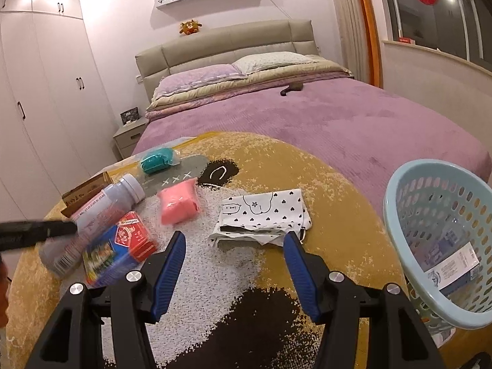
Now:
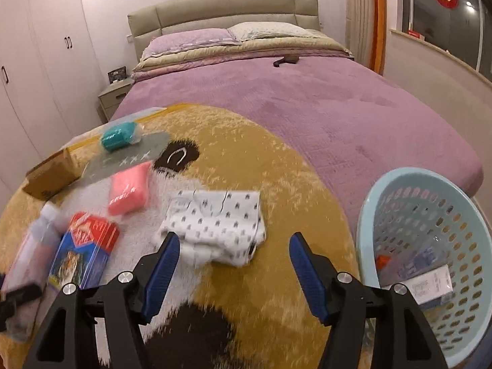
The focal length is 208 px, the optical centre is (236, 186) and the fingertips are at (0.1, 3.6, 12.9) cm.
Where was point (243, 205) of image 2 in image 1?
[288, 200]
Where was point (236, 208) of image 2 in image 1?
[282, 204]
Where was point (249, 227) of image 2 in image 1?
[296, 217]
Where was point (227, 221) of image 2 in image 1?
[276, 215]
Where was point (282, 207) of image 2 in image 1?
[320, 200]
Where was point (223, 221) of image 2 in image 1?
[272, 216]
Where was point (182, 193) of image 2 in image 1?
[232, 199]
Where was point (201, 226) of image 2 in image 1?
[253, 223]
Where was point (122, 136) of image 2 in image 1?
[162, 159]
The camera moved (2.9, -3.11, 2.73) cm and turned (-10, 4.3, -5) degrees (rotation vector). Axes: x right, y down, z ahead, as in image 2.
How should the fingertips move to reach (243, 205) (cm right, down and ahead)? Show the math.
Same point in image 1: (288, 200)
Lens distortion: small
Without the rotation = (288, 200) rotated by (10, -4.3, 5) degrees = (272, 167)
Parallax in y = 167 - 205 = -38 px
Pixels from centre = 167 - 186 = -19 px
Depth = (focal length × move down - pixels from centre × move ahead) / parallax = (208 × (-3.11) - (-19) × 2.73) / (-38) = (-646.88 - (-51.87)) / (-38) = -595.01 / (-38) = 15.7 cm
Right of the camera = (x - centre x) × depth / focal length = (243 - 236) × 15.7 / 208 = 0.5 cm
Down from the camera = (y - centre y) × depth / focal length = (205 - 186) × 15.7 / 208 = 1.4 cm
From the fingertips = (right, down, depth) - fingertips = (0.5, 1.4, 15.7) - (0.1, 3.6, 12.9) = (0.4, -2.2, 2.8) cm
Is that point where the fingertips would close? no
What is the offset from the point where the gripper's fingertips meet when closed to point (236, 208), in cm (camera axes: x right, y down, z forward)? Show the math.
Same point in image 1: (282, 204)
Lens distortion: small
Without the rotation = (282, 204) rotated by (10, -4.3, 5) degrees = (266, 171)
Parallax in y = 171 - 208 = -37 px
Pixels from centre = 171 - 186 = -15 px
Depth = (focal length × move down - pixels from centre × move ahead) / parallax = (208 × (-3.11) - (-15) × 2.73) / (-37) = (-646.88 - (-40.95)) / (-37) = -605.93 / (-37) = 16.4 cm
Right of the camera = (x - centre x) × depth / focal length = (236 - 236) × 16.4 / 208 = 0.0 cm
Down from the camera = (y - centre y) × depth / focal length = (208 - 186) × 16.4 / 208 = 1.7 cm
From the fingertips = (right, down, depth) - fingertips = (0.0, 1.7, 16.4) - (0.1, 3.6, 12.9) = (-0.1, -1.9, 3.5) cm
Is that point where the fingertips would close? no
